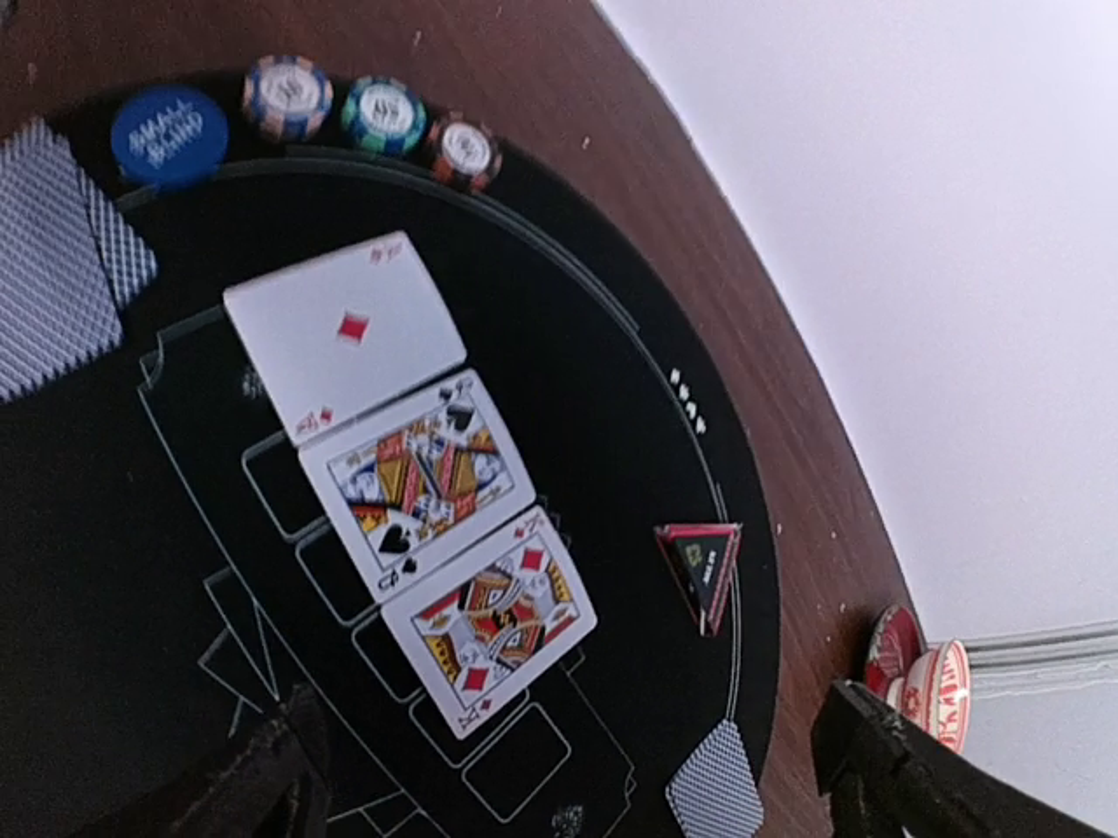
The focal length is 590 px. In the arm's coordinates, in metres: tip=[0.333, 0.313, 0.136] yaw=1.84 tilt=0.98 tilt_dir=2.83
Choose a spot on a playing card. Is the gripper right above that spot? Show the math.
Playing card: at (507, 610)
Spot straight below the gripper: (351, 671)
Gap right in the picture ≈ 0.063 m
Gap up in the picture ≈ 0.025 m
Picture right, in the arm's axes = (cos(yaw), sin(yaw)) = (cos(1.84), sin(1.84)) = (-0.266, 0.964)
Picture up, in the arm's axes = (-sin(yaw), cos(yaw)) = (-0.964, -0.266)
Move = gap right × picture right + gap up × picture up = 0.063 × (-0.266, 0.964) + 0.025 × (-0.964, -0.266) = (-0.041, 0.054) m
Goal = tip + move = (0.333, 0.313) + (-0.041, 0.054) = (0.292, 0.367) m
Length of the move = √((-0.041)² + 0.054²) = 0.068 m
Lined up (within 0.02 m)? 0.068 ≥ 0.02, so no
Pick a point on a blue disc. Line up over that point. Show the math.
Blue disc: at (168, 130)
Spot straight below the gripper: (351, 671)
Gap right in the picture ≈ -0.107 m
Gap up in the picture ≈ 0.183 m
Picture right, in the arm's axes = (cos(yaw), sin(yaw)) = (cos(1.84), sin(1.84)) = (-0.266, 0.964)
Picture up, in the arm's axes = (-sin(yaw), cos(yaw)) = (-0.964, -0.266)
Move = gap right × picture right + gap up × picture up = -0.107 × (-0.266, 0.964) + 0.183 × (-0.964, -0.266) = (-0.148, -0.152) m
Goal = tip + move = (0.333, 0.313) + (-0.148, -0.152) = (0.185, 0.161) m
Length of the move = √((-0.148)² + (-0.152)²) = 0.212 m
Already lined up (within 0.02 m)? 0.212 ≥ 0.02, so no
